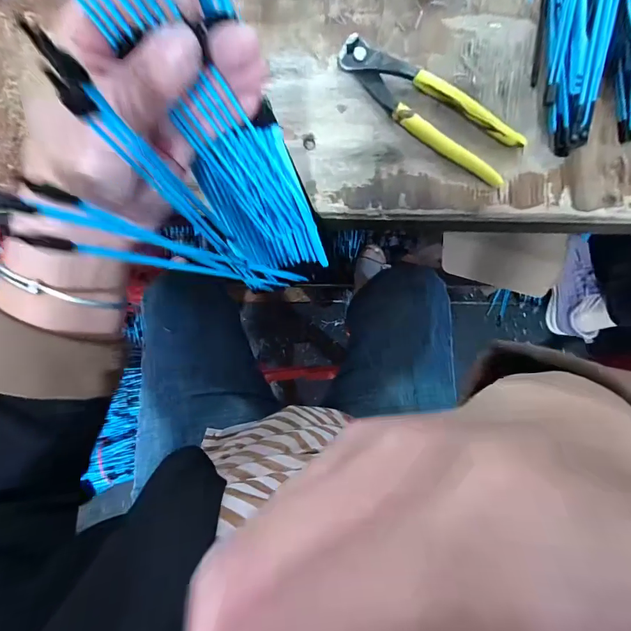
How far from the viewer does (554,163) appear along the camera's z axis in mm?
303

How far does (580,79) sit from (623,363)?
1146mm

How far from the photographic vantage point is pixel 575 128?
0.289 metres

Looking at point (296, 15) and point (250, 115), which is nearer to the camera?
point (250, 115)

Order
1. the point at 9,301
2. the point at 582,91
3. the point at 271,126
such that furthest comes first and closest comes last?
1. the point at 582,91
2. the point at 271,126
3. the point at 9,301

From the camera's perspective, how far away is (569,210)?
300 mm

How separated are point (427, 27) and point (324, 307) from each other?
2.578 feet

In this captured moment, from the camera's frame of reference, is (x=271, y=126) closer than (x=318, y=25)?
Yes

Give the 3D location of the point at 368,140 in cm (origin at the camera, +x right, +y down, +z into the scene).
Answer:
(4.4, -14.5, 29.5)

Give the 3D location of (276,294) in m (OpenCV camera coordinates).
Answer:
(-0.116, -0.061, 1.052)

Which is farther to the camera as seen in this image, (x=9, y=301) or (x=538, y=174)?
(x=538, y=174)

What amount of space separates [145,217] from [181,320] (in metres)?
0.248

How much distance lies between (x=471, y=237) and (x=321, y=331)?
1.630 feet

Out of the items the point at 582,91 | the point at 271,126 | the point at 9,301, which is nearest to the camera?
the point at 9,301

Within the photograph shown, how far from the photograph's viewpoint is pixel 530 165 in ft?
0.997

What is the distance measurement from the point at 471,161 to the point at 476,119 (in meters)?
0.039

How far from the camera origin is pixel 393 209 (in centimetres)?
29.5

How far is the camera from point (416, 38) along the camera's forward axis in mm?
303

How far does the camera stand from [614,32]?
11.76 inches

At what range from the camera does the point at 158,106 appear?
15.2cm

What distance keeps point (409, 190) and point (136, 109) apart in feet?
0.694

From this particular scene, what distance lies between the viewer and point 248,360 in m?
0.492

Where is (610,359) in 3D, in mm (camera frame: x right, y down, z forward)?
(929, 140, 1125)
